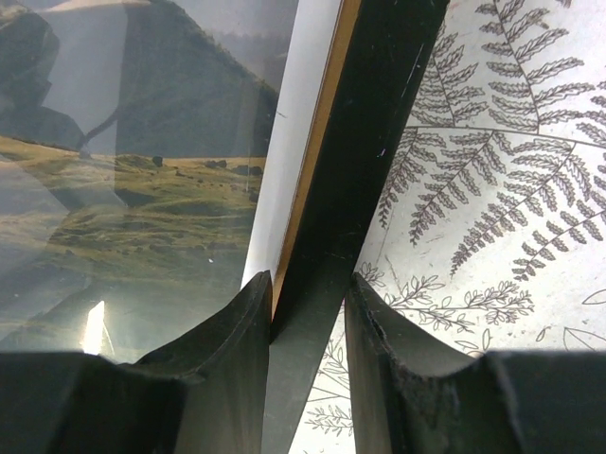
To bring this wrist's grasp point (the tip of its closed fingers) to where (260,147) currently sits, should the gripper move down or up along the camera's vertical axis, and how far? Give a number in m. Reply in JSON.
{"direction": "up", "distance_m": 0.048}

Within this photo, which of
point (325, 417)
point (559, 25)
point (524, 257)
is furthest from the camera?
point (325, 417)

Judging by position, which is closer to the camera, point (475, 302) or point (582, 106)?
point (582, 106)

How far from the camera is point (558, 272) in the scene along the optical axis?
0.450 ft

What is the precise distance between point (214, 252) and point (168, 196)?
0.028 m

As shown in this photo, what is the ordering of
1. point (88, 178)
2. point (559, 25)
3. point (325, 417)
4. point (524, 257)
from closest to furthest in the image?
point (559, 25), point (524, 257), point (88, 178), point (325, 417)

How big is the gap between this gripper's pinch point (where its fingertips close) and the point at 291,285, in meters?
0.007

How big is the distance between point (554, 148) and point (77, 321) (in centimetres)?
20.5

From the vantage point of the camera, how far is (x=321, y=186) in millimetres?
135

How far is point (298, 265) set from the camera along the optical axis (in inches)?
5.79

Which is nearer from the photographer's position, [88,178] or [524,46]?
[524,46]

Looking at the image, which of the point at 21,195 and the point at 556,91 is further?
the point at 21,195

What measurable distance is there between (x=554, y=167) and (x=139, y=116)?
0.140 metres

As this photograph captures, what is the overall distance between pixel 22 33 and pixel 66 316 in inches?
4.70

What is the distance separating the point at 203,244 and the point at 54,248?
0.069 metres

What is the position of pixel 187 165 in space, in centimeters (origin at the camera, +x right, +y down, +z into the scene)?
(-4.2, -2.2, 15.0)

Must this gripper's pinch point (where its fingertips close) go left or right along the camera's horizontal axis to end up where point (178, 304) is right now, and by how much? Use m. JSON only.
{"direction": "left", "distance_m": 0.055}

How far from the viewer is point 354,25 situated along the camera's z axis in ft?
0.377

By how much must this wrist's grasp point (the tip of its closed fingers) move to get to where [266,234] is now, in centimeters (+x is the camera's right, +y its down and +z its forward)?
(-1.6, -1.7, 0.5)

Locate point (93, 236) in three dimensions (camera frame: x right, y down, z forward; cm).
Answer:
(-8.6, 0.4, 16.9)

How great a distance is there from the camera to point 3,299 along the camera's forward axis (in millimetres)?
194

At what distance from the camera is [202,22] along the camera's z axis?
13.1 cm

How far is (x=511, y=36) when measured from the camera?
11.5 centimetres

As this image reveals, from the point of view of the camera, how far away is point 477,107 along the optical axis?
0.406ft

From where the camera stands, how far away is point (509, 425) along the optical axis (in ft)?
0.095

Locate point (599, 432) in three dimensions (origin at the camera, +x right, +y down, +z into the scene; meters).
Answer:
(0.021, 0.015, 0.029)
